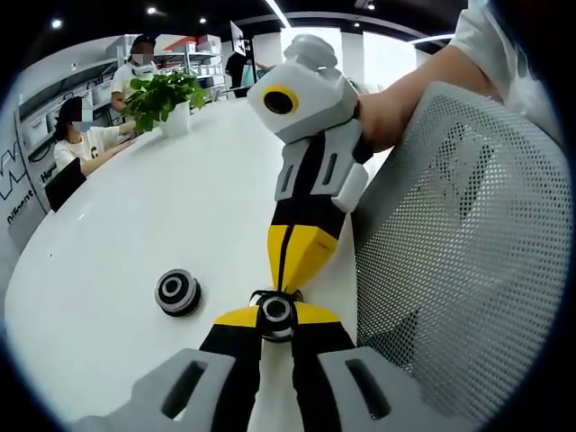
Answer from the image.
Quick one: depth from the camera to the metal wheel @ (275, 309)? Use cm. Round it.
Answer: 12
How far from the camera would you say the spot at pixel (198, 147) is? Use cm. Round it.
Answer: 45
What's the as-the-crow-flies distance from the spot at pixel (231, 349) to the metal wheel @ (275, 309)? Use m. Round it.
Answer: 0.06
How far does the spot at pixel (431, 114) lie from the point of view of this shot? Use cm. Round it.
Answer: 12
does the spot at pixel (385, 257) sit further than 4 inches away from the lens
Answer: yep
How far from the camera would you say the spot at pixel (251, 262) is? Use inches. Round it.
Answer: 7
